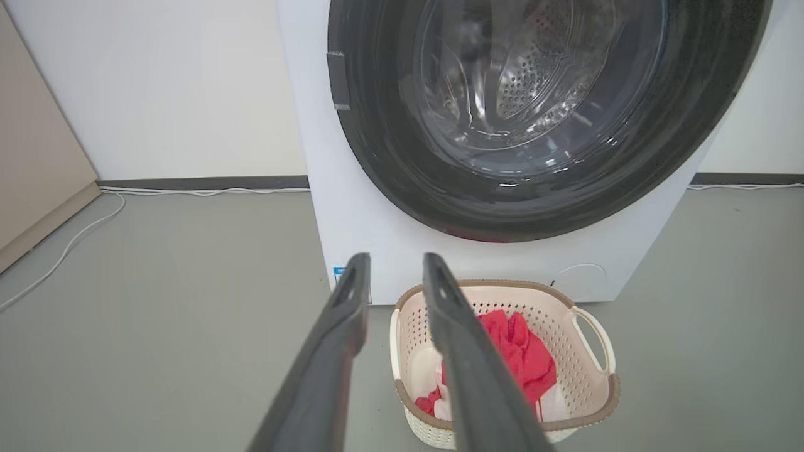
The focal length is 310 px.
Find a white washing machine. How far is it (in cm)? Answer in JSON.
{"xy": [509, 118], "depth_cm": 45.5}
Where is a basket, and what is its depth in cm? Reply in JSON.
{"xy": [587, 380], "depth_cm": 43.1}
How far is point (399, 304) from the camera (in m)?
0.495
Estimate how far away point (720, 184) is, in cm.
103.5
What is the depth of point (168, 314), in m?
0.642
